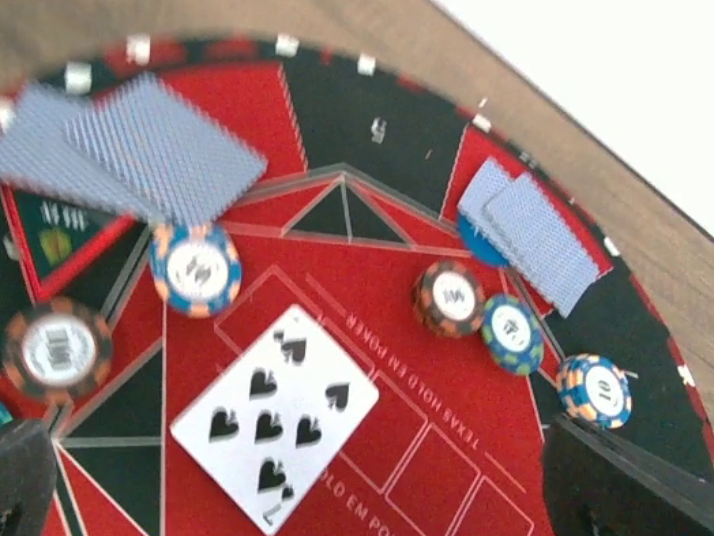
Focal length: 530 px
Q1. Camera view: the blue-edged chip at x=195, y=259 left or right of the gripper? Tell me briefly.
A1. Left, no doubt.

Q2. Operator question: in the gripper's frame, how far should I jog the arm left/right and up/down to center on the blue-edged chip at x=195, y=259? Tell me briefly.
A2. The gripper should go 4.5cm left and 3.0cm down.

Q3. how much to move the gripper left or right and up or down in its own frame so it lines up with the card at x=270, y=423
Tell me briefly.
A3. Move 1.1cm left and 9.6cm down.

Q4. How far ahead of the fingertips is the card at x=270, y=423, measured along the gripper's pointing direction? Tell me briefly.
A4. I'd say 11.2cm.

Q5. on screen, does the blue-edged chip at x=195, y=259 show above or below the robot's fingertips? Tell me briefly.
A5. The blue-edged chip at x=195, y=259 appears above the robot's fingertips in the picture.

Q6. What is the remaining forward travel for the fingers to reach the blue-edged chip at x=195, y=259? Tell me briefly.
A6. 14.4cm or so.

